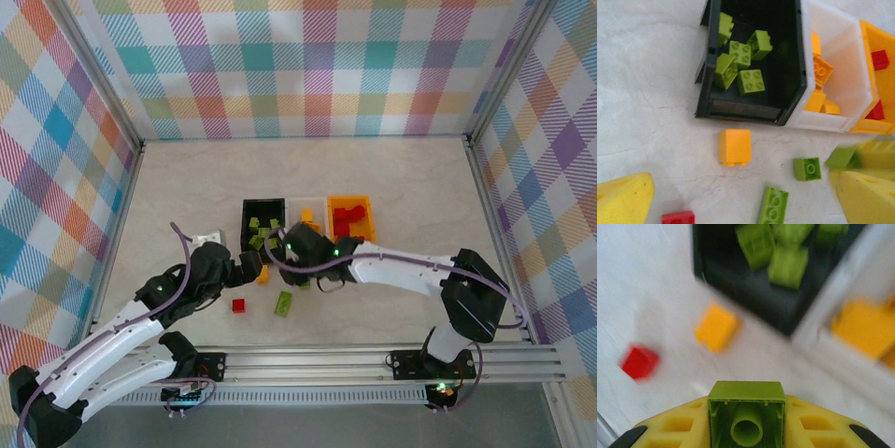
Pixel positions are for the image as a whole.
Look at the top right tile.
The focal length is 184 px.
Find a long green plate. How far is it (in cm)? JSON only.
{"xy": [773, 205], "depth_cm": 23.6}
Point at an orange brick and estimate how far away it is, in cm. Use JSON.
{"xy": [734, 147], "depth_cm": 21.2}
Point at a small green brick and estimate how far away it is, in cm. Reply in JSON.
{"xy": [807, 168], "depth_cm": 25.8}
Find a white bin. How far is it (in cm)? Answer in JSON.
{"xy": [839, 56], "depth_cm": 31.3}
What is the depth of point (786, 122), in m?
0.245
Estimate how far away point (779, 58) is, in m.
0.261
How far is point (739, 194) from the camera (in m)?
0.233
